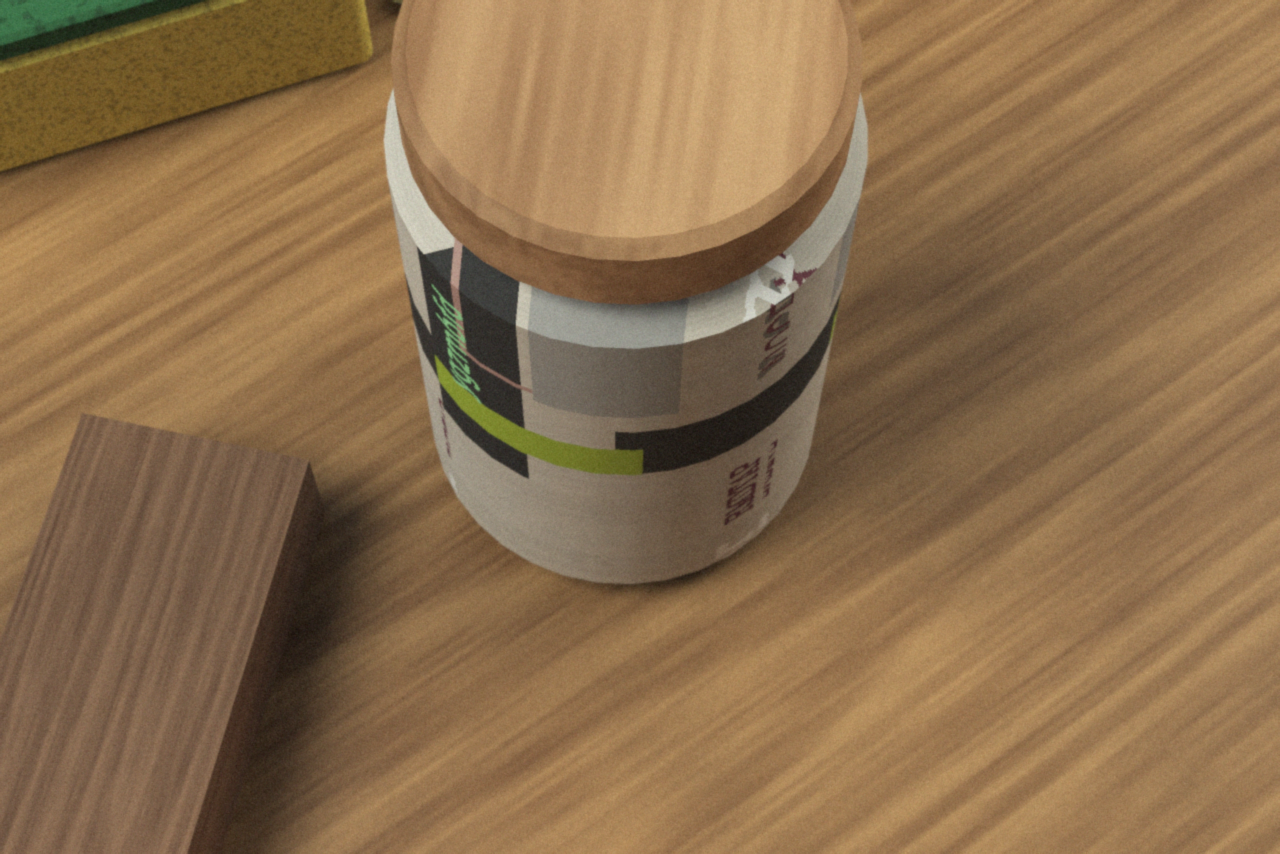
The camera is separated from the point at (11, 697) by 32.6 centimeters.
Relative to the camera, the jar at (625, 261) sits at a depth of 26.0 centimeters.
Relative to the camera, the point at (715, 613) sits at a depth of 35.5 centimeters.
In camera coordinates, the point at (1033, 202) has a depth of 38.8 centimeters.
